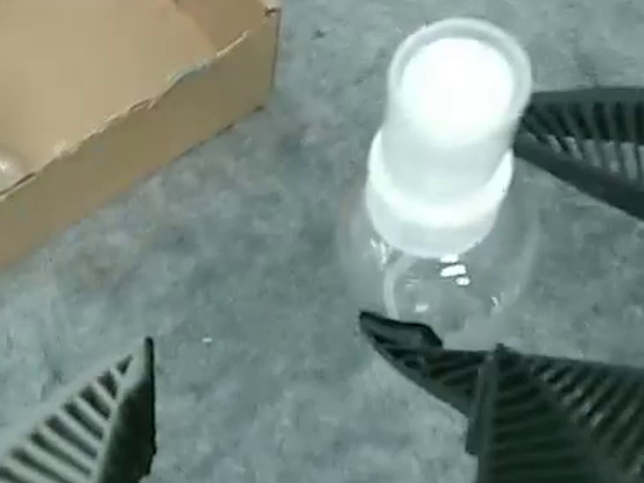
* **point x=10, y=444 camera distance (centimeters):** 10
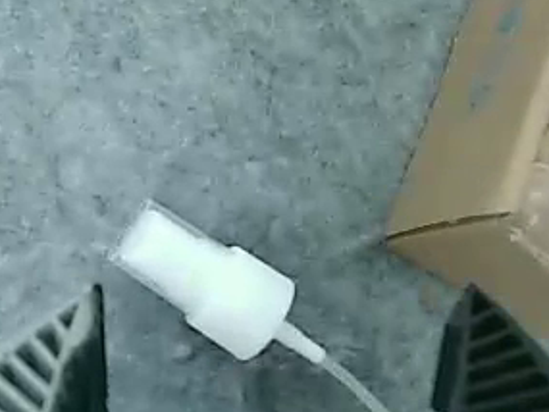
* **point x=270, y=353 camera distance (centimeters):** 21
